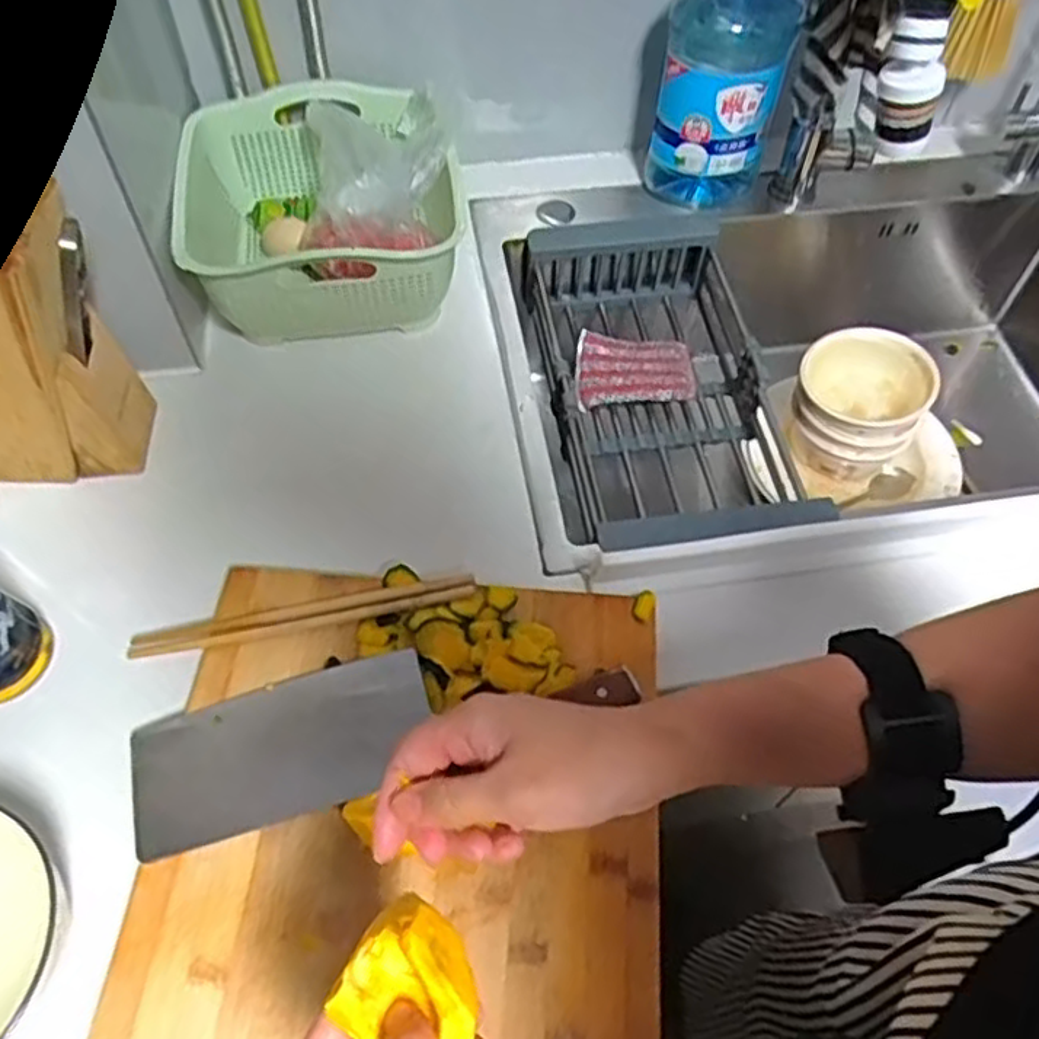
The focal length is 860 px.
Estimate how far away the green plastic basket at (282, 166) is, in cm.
75.7
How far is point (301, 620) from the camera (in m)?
0.59
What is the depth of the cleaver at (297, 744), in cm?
54.5
